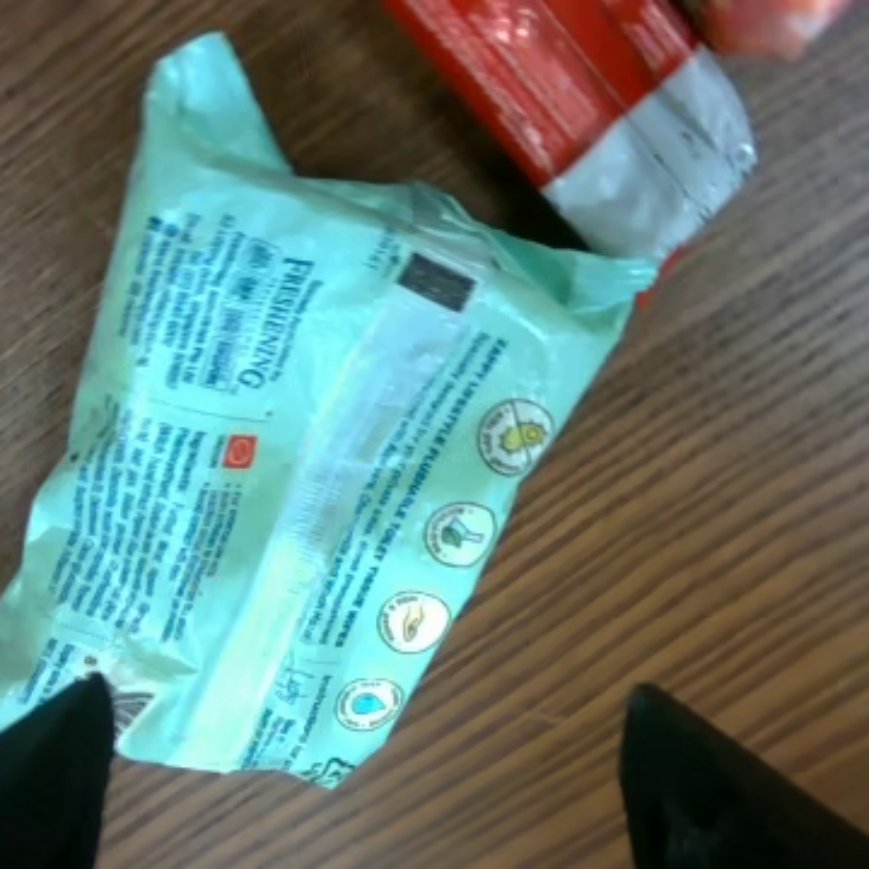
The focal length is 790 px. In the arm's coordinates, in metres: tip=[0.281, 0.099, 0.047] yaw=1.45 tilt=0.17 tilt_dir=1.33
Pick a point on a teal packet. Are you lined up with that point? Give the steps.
Teal packet: at (351, 348)
Spot straight below the gripper: (333, 573)
Offset right in the picture ≈ 0.003 m
Offset up in the picture ≈ 0.037 m
Picture right, in the arm's axes = (cos(yaw), sin(yaw)) = (cos(1.45), sin(1.45)) = (0.121, 0.993)
Picture up, in the arm's axes = (-sin(yaw), cos(yaw)) = (-0.993, 0.121)
Move = offset right × picture right + offset up × picture up = 0.003 × (0.121, 0.993) + 0.037 × (-0.993, 0.121) = (-0.036, 0.007) m
Target = tip + move = (0.281, 0.099) + (-0.036, 0.007) = (0.245, 0.106) m
Length of the move = √((-0.036)² + 0.007²) = 0.037 m
Lined up (within 0.02 m)? 0.037 ≥ 0.02, so no
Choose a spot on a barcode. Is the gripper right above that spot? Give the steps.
Barcode: at (430, 278)
Spot straight below the gripper: (333, 573)
Offset right in the picture ≈ 0.014 m
Offset up in the picture ≈ 0.046 m
Picture right, in the arm's axes = (cos(yaw), sin(yaw)) = (cos(1.45), sin(1.45)) = (0.121, 0.993)
Picture up, in the arm's axes = (-sin(yaw), cos(yaw)) = (-0.993, 0.121)
Move = offset right × picture right + offset up × picture up = 0.014 × (0.121, 0.993) + 0.046 × (-0.993, 0.121) = (-0.044, 0.019) m
Target = tip + move = (0.281, 0.099) + (-0.044, 0.019) = (0.237, 0.118) m
Length of the move = √((-0.044)² + 0.019²) = 0.048 m
Lined up (within 0.02 m)? 0.048 ≥ 0.02, so no
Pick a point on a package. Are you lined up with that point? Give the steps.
Package: at (585, 76)
Spot straight below the gripper: (333, 573)
Offset right in the picture ≈ 0.038 m
Offset up in the picture ≈ 0.070 m
Picture right, in the arm's axes = (cos(yaw), sin(yaw)) = (cos(1.45), sin(1.45)) = (0.121, 0.993)
Picture up, in the arm's axes = (-sin(yaw), cos(yaw)) = (-0.993, 0.121)
Move = offset right × picture right + offset up × picture up = 0.038 × (0.121, 0.993) + 0.070 × (-0.993, 0.121) = (-0.065, 0.046) m
Target = tip + move = (0.281, 0.099) + (-0.065, 0.046) = (0.216, 0.145) m
Length of the move = √((-0.065)² + 0.046²) = 0.080 m
Lined up (within 0.02 m)? 0.080 ≥ 0.02, so no
